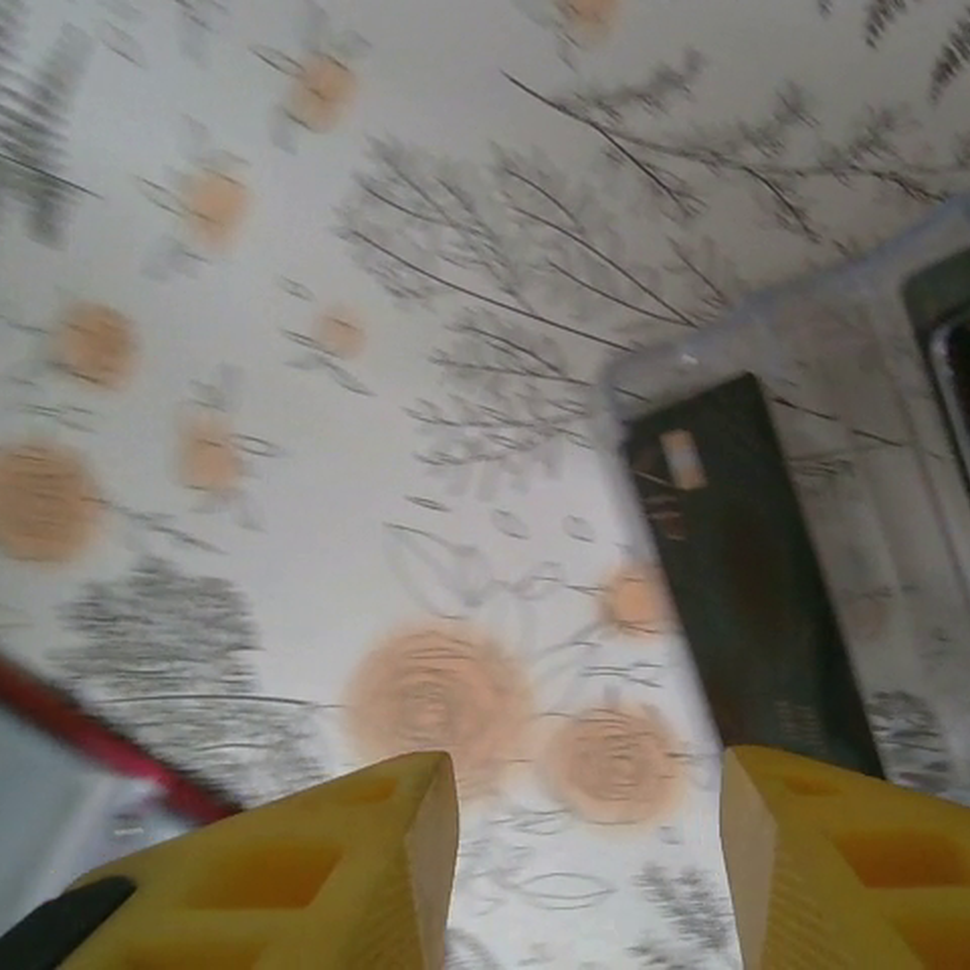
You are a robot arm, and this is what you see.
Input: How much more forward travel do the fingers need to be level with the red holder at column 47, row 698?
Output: approximately 3.0 inches
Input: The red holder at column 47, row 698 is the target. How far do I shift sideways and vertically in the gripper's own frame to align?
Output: 5.0 inches left; 2.0 inches down
